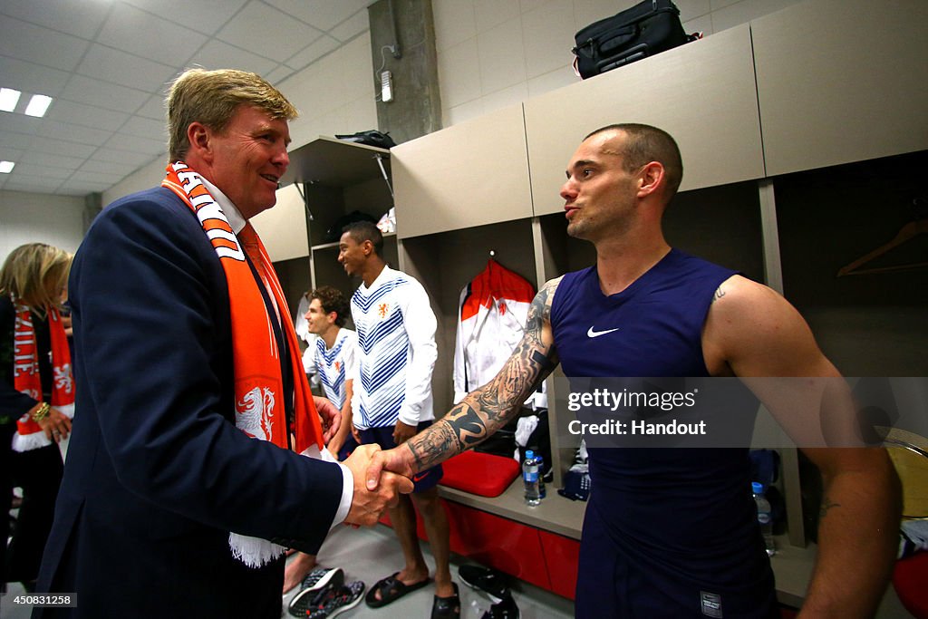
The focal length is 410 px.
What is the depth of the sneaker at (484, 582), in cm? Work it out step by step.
Edges: (459, 565), (510, 595)
Physical span across the view ≈ 27.9 cm
Apparent span = √((510 - 459)² + (595 - 565)²) = 59 px
Depth = focal length × physical span / apparent span = 410 × 27.9 / 59 = 193.9 cm
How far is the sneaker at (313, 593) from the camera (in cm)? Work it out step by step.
Edges: (288, 612), (341, 568)
Physical span across the view ≈ 33.7 cm
Apparent span = √((341 - 288)² + (612 - 568)²) = 69 px
Depth = focal length × physical span / apparent span = 410 × 33.7 / 69 = 200.2 cm
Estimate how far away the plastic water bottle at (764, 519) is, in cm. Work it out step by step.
Edges: (757, 481), (773, 555)
Physical span across the view ≈ 29.2 cm
Apparent span = √((773 - 757)² + (555 - 481)²) = 76 px
Depth = focal length × physical span / apparent span = 410 × 29.2 / 76 = 157.5 cm
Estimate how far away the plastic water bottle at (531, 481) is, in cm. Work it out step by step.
Edges: (530, 449), (533, 506)
Physical span across the view ≈ 26.9 cm
Apparent span = √((533 - 530)² + (506 - 449)²) = 57 px
Depth = focal length × physical span / apparent span = 410 × 26.9 / 57 = 193.5 cm
